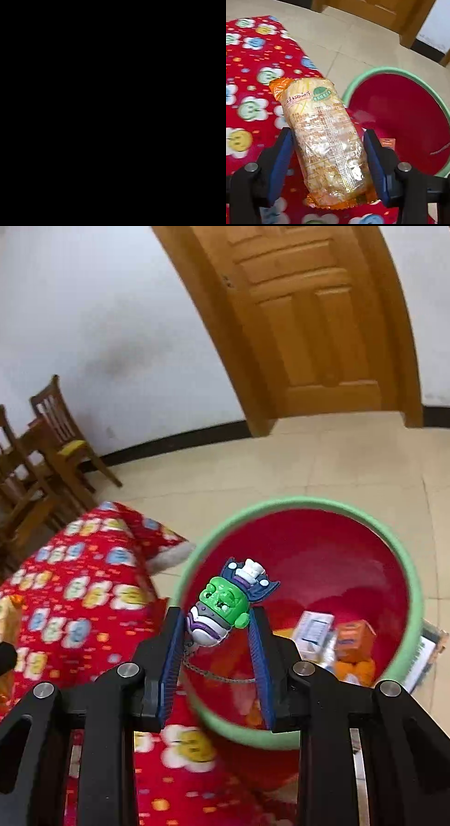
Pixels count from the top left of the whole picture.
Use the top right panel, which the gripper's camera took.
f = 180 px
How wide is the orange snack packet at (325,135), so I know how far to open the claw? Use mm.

My estimate is 40 millimetres.

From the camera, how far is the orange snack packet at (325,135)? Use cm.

Roughly 10.6 centimetres from the viewpoint.

